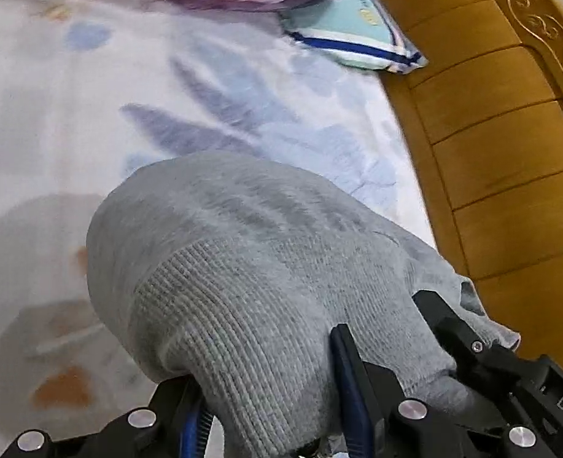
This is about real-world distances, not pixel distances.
1. Calculate the distance from the spot at 324,133 to the spot at 519,248. Roughly is fine.
51 centimetres.
2. What's the range from the camera to the spot at 519,248? Roughly is fine.
73 centimetres.
3. For this image, determine the depth of the spot at 318,424. Roughly is fine.
10 centimetres.
4. Tell me the distance between the spot at 464,154 and the spot at 318,424. Roughly is fine.
89 centimetres.
